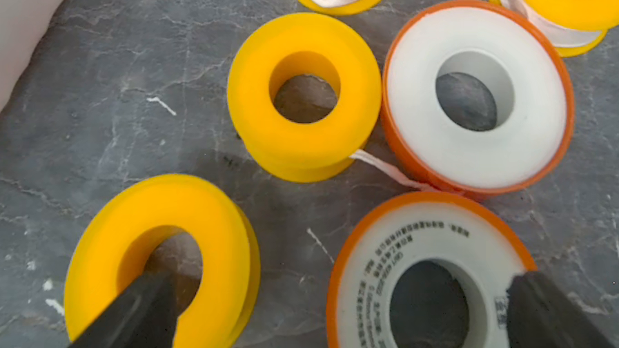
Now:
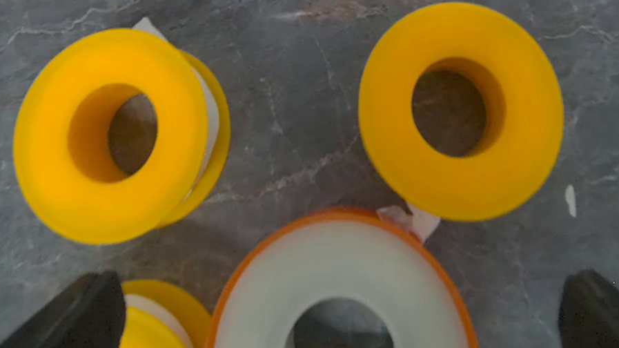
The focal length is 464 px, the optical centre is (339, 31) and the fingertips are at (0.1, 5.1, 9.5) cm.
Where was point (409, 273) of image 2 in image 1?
[528, 50]
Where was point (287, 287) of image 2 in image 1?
[444, 40]
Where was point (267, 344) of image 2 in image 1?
[427, 66]
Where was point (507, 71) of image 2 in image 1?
out of view
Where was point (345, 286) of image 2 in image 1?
[483, 49]
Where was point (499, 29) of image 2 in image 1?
out of view
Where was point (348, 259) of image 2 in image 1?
[487, 32]
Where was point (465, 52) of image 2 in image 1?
out of view
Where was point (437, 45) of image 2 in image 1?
out of view
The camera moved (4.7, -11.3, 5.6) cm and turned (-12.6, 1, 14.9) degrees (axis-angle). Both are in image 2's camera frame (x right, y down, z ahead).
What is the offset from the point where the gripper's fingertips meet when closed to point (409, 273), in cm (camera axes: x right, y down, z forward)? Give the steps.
In image 1: (528, 50)
Lens distortion: small
With the camera's turn undone = (528, 50) rotated by (12.6, -1, -14.9) degrees = (509, -101)
Disparity in y = -101 − 273 = -374 px
Pixels from centre = -101 − 31 = -132 px
Depth = (focal length × move down − pixels from centre × move ahead) / disparity = (464 × (-11.3) − (-132) × 5.6) / (-374) = (-5243.2 − (-739.2)) / (-374) = -4504 / (-374) = 12.0 cm
Right of the camera ≈ 1.8 cm
Down from the camera ≈ 5.8 cm
From the fingertips = (right, down, depth) − fingertips = (1.8, 5.8, 12.0) − (0.1, 5.1, 9.5) = (1.7, 0.7, 2.5) cm
Would the fingertips close on that exact spot? no
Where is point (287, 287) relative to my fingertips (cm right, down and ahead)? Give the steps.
In image 1: (444, 40)
Lens distortion: small
With the camera's turn undone = (444, 40) rotated by (12.6, -1, -14.9) degrees = (424, -89)
Disparity in y = -89 − 287 = -376 px
Pixels from centre = -89 − 31 = -120 px
Depth = (focal length × move down − pixels from centre × move ahead) / disparity = (464 × (-11.3) − (-120) × 5.6) / (-376) = (-5243.2 − (-672)) / (-376) = -4571.2 / (-376) = 12.2 cm
Right of the camera ≈ -1.4 cm
Down from the camera ≈ 6.3 cm
From the fingertips = (right, down, depth) − fingertips = (-1.4, 6.3, 12.2) − (0.1, 5.1, 9.5) = (-1.5, 1.2, 2.7) cm
Would the fingertips close on that exact spot? no
